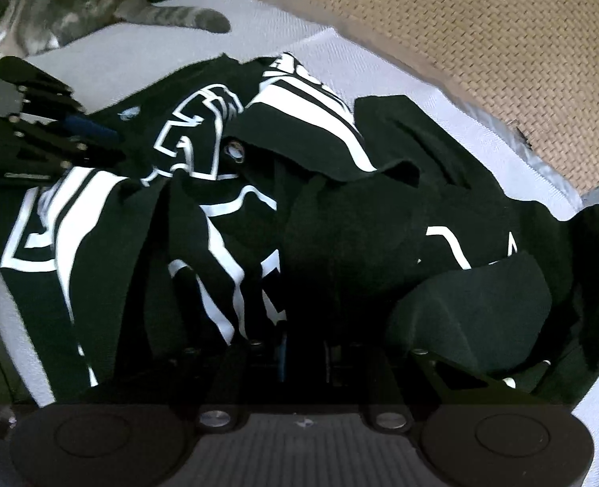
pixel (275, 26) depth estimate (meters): 0.34
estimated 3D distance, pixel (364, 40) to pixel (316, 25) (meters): 0.08
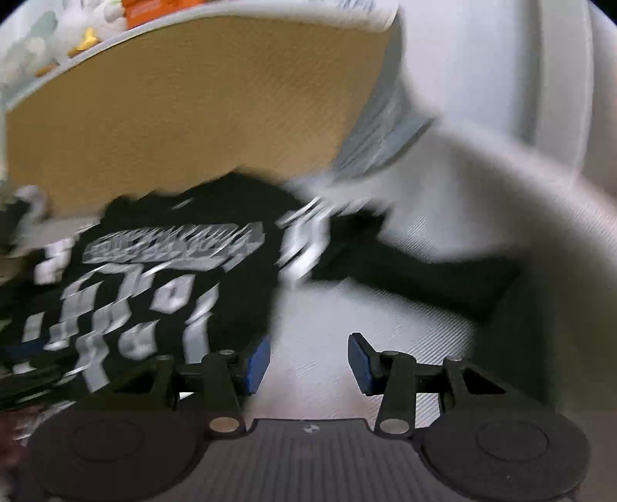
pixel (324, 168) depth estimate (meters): 0.49
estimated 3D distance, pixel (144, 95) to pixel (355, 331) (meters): 0.59
